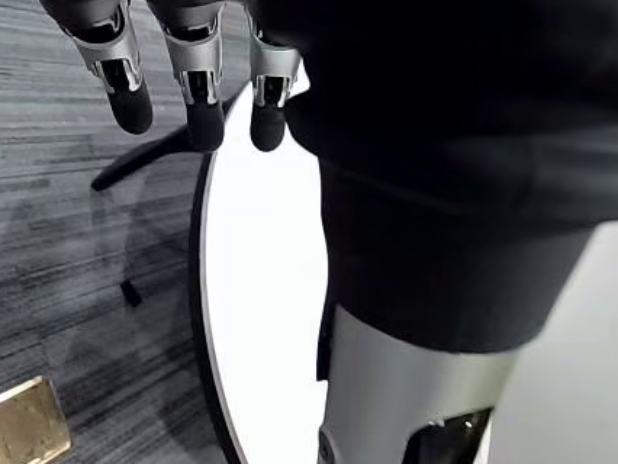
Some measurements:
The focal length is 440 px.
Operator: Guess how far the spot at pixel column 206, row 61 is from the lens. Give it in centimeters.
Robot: Looks like 15.0cm.
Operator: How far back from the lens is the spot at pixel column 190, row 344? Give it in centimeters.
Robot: I'd estimate 83.8cm.
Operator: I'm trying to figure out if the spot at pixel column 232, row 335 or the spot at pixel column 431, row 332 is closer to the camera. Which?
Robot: The spot at pixel column 431, row 332, by the look of it.
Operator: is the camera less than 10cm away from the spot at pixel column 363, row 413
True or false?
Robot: true
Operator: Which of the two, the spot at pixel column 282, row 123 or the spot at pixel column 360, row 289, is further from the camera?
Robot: The spot at pixel column 282, row 123 is deeper.
